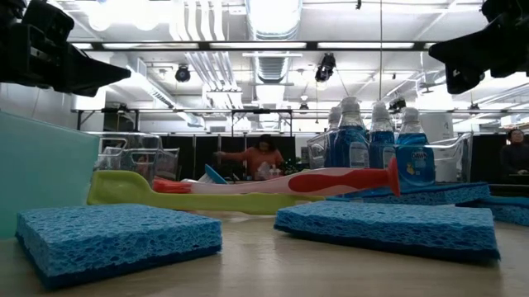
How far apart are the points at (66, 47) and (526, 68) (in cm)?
58.7
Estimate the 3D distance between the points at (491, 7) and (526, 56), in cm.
9.3
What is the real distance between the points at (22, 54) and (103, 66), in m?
0.096
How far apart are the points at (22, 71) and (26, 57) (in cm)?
1.6
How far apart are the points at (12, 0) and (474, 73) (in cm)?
63.6
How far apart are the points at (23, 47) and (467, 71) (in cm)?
53.3
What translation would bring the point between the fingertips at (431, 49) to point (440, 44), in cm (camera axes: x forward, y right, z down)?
-0.7, 0.7, -0.4
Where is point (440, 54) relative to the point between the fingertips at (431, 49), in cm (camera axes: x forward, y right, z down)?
-0.8, 0.7, 0.8
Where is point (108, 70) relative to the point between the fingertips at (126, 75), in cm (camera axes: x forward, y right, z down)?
-1.3, -1.8, -0.4
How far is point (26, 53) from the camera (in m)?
0.297
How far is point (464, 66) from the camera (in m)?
0.346
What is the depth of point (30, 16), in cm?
35.4
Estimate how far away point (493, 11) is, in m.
0.359
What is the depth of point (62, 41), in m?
0.400
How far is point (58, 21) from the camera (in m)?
0.374
